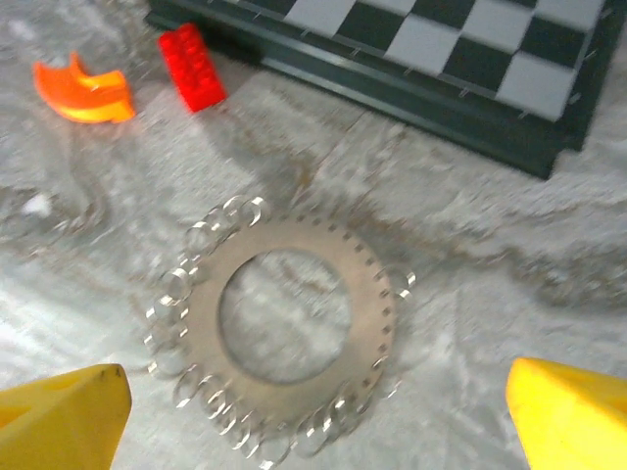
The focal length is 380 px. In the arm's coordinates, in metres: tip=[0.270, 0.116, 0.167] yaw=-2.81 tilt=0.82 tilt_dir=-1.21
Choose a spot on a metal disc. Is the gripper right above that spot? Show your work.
Metal disc: at (284, 403)
Going straight down, the gripper lands at: (329, 384)
Error right in the picture ≈ -0.027 m
Error up in the picture ≈ -0.011 m
Picture right, in the arm's axes = (cos(yaw), sin(yaw)) = (cos(-2.81), sin(-2.81)) = (-0.946, -0.326)
Picture up, in the arm's axes = (-sin(yaw), cos(yaw)) = (0.326, -0.946)
Move = error right × picture right + error up × picture up = -0.027 × (-0.946, -0.326) + (-0.011) × (0.326, -0.946) = (0.022, 0.019) m
Goal = tip + move = (0.270, 0.116) + (0.022, 0.019) = (0.292, 0.135) m
Length of the move = √(0.022² + 0.019²) = 0.029 m
Lined up (within 0.02 m)? 0.029 ≥ 0.02, so no
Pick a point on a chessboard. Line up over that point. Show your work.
Chessboard: at (502, 77)
Going straight down, the gripper lands at: (329, 384)
Error right in the picture ≈ 0.122 m
Error up in the picture ≈ 0.186 m
Picture right, in the arm's axes = (cos(yaw), sin(yaw)) = (cos(-2.81), sin(-2.81)) = (-0.946, -0.326)
Picture up, in the arm's axes = (-sin(yaw), cos(yaw)) = (0.326, -0.946)
Move = error right × picture right + error up × picture up = 0.122 × (-0.946, -0.326) + 0.186 × (0.326, -0.946) = (-0.055, -0.216) m
Goal = tip + move = (0.270, 0.116) + (-0.055, -0.216) = (0.215, -0.100) m
Length of the move = √((-0.055)² + (-0.216)²) = 0.223 m
Lined up already (within 0.02 m)? 0.223 ≥ 0.02, so no
